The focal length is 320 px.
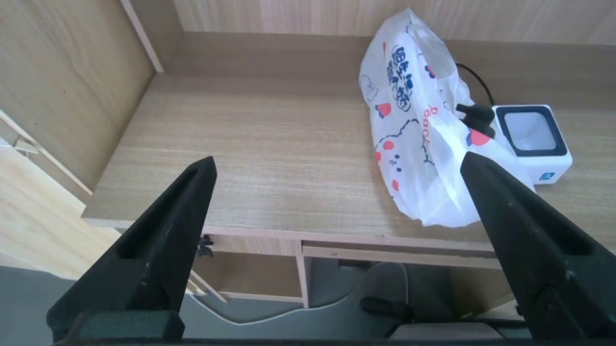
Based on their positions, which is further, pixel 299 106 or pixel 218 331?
pixel 218 331

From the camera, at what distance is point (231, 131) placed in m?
0.48

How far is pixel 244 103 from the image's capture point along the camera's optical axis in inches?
20.14

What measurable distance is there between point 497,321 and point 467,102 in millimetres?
669

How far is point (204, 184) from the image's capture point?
0.12 metres

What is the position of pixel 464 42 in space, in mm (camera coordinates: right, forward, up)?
(305, 609, 263)

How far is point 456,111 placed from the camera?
0.35 meters

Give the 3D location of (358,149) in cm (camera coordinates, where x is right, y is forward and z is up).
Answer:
(7.4, 46.0, 4.1)

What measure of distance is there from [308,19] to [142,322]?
24.30 inches

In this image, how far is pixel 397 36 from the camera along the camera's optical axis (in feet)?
1.41

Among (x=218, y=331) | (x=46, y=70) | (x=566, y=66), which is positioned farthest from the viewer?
(x=218, y=331)

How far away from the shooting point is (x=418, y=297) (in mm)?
943

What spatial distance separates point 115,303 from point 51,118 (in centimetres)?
41.3

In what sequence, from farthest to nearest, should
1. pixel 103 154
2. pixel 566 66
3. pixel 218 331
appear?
pixel 218 331 > pixel 566 66 > pixel 103 154

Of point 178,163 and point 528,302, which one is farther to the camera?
point 178,163

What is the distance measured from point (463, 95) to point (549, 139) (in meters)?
0.12

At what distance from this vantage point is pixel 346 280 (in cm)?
97.3

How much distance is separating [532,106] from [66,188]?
637 mm

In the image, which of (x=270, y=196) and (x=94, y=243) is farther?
(x=94, y=243)

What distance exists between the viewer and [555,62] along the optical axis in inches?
22.86

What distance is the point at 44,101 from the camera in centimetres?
36.1

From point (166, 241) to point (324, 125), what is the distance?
1.361 feet

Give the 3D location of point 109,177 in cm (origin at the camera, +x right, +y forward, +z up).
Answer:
(-27.4, 43.1, 0.0)
